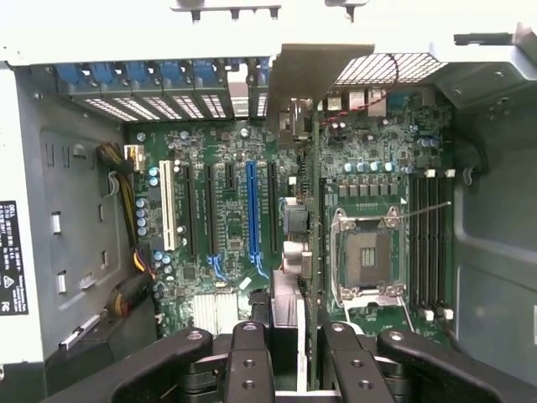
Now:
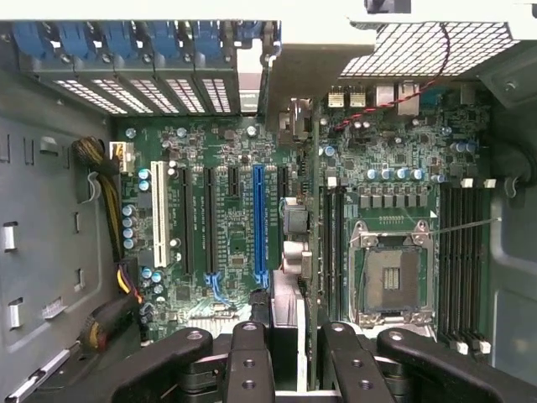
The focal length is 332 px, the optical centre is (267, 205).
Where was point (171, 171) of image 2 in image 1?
[176, 169]
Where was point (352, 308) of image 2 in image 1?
[334, 283]
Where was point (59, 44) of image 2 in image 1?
[88, 73]
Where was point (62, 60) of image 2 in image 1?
[91, 85]
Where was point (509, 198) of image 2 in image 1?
[468, 186]
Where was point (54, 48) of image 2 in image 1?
[85, 75]
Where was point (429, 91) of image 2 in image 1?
[396, 95]
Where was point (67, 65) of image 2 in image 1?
[95, 89]
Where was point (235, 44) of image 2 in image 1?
[226, 68]
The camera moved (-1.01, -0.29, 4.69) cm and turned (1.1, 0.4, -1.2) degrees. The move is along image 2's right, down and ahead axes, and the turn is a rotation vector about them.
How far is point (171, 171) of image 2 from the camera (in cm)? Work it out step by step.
Match in image 1: (176, 169)
Lens distortion: small
Without the rotation = (176, 169) rotated by (-1.1, -0.4, 1.2) degrees = (174, 173)
Disparity in x = 174 - 171 = 3 px, too small to triangulate
Depth by eye: about 26.8 cm
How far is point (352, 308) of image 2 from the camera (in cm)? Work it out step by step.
Match in image 1: (334, 283)
Lens distortion: small
Without the rotation = (334, 283) rotated by (-1.1, -0.4, 1.2) degrees = (330, 291)
Disparity in x = 330 - 352 = -22 px
Pixels from centre = 330 - 267 = 63 px
Depth = (focal length * move right - pixels from centre * move ahead) / disparity = (332 * (-1.01) - 63 * 4.69) / (-22) = (-335.32 - 295.47) / (-22) = -630.79 / (-22) = 28.7 cm
